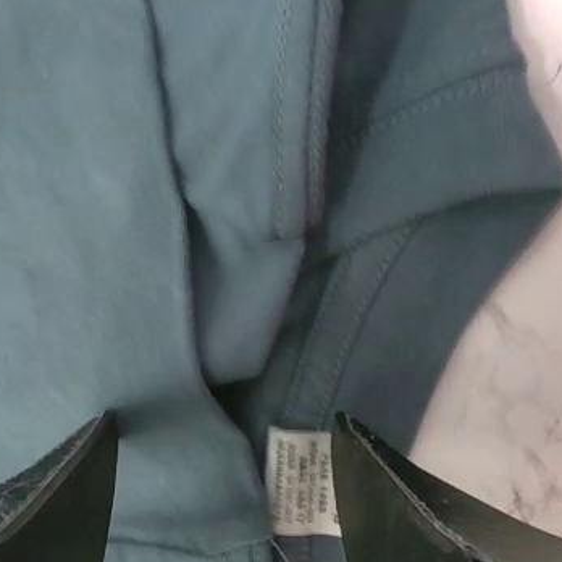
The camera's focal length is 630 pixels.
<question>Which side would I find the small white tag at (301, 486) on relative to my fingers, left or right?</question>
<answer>right</answer>
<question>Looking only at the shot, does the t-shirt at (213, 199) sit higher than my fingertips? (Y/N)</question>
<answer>Y</answer>
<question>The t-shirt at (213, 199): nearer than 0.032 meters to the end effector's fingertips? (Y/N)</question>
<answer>N</answer>
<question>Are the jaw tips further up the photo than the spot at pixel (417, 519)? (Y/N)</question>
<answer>Y</answer>
